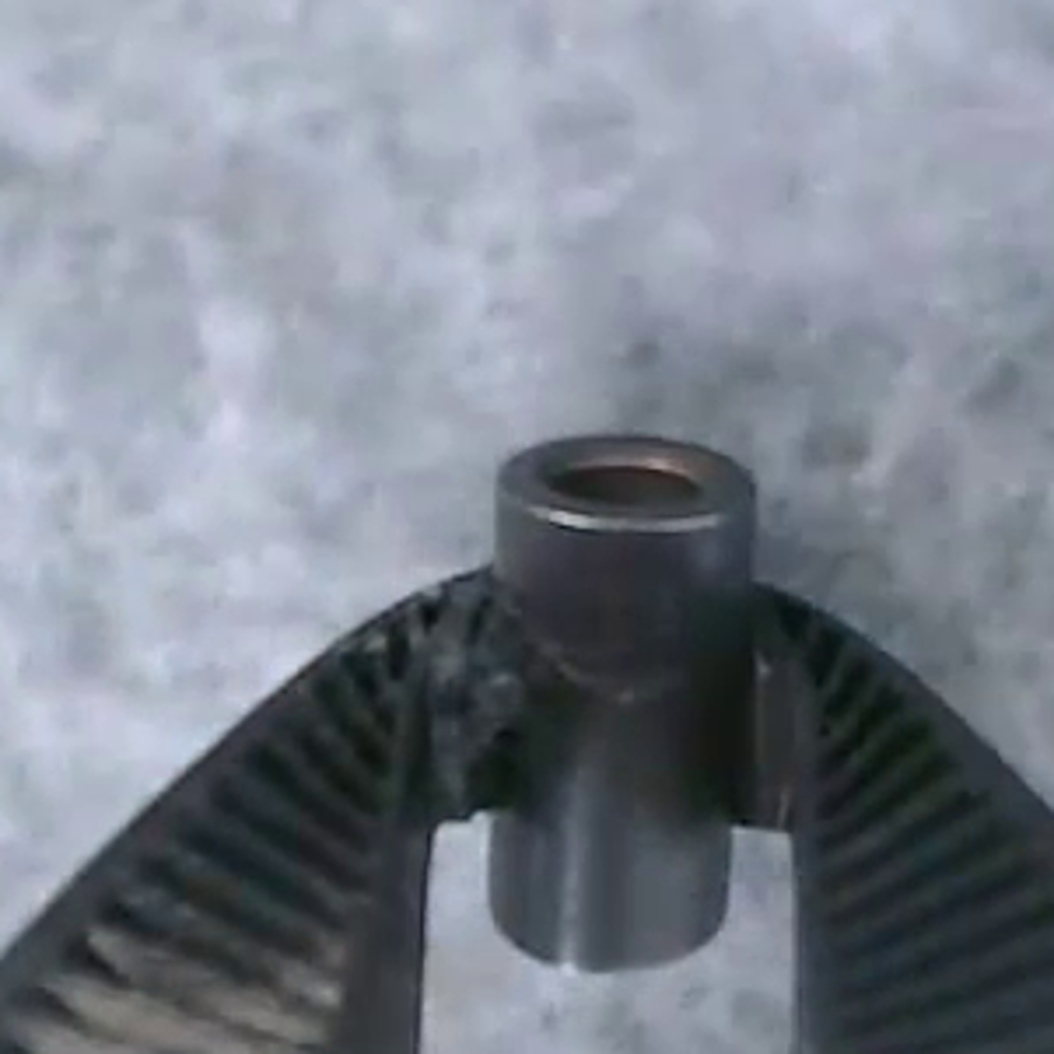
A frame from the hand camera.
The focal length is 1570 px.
The dark hollow sleeve at <625, 740> is roughly 1.6 centimeters across.
The maximum extent of the dark hollow sleeve at <625, 740> is roughly 3.8 centimeters.
